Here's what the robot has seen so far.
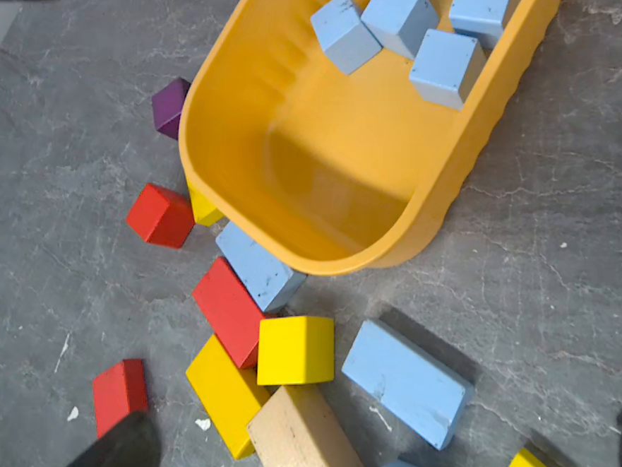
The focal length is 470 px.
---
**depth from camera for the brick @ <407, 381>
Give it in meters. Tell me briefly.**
0.235 m, roughly.

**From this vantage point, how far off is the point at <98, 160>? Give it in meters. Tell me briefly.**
0.429 m, roughly.

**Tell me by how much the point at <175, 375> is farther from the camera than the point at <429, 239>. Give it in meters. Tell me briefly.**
Close to 0.095 m.

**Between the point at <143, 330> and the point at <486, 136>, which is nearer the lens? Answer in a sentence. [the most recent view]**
The point at <486, 136> is closer to the camera.

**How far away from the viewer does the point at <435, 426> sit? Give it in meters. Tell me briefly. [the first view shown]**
Roughly 0.224 m from the viewpoint.

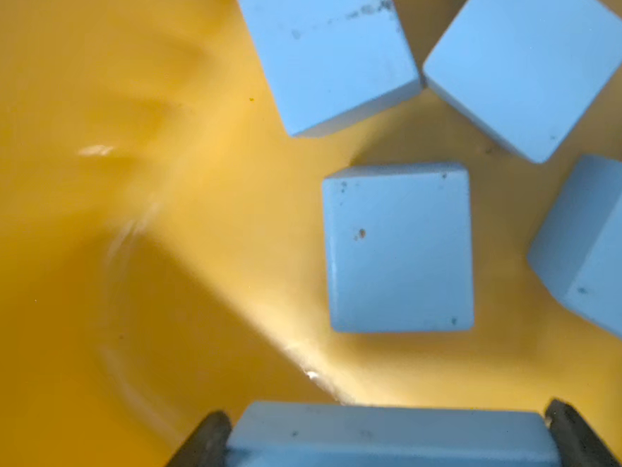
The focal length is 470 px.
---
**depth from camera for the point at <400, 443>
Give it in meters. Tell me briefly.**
0.083 m from the camera.

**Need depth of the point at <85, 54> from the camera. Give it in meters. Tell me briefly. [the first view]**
Estimated at 0.478 m.

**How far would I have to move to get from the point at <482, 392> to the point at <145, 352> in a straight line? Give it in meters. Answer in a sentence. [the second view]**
That's roughly 0.093 m.

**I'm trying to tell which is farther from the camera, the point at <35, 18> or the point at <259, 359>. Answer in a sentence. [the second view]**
The point at <259, 359> is the more distant one.

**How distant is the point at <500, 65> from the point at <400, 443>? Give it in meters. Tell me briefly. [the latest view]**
0.066 m

